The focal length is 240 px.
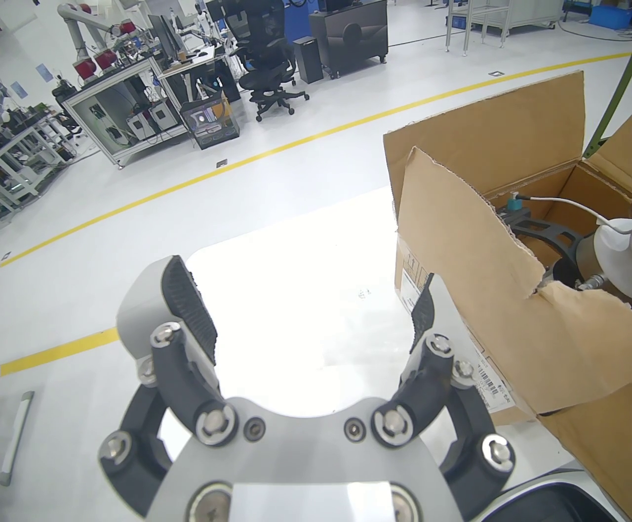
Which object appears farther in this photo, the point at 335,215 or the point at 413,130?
the point at 335,215

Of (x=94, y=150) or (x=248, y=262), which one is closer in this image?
(x=248, y=262)

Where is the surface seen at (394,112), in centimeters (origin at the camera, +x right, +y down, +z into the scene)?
(81.1, -141.6, 215.5)

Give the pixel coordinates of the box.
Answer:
(469, 257)

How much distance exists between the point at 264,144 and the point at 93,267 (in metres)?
1.849

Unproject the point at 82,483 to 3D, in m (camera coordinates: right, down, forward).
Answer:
(-0.983, 0.955, 0.882)

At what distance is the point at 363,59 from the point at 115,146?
10.967ft

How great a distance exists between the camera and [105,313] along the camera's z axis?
4.794 ft

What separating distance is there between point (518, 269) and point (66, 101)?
397.8 centimetres

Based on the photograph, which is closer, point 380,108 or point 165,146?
point 380,108

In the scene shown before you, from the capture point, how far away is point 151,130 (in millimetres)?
2716

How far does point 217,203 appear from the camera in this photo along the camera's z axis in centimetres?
189.9

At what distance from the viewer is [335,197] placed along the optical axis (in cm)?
161.8

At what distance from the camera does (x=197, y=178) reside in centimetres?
224.4

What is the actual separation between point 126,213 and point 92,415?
1.786m

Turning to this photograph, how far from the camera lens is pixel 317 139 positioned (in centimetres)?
216.6

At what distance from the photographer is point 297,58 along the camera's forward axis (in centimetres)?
312.3

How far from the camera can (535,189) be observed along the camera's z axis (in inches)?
12.92
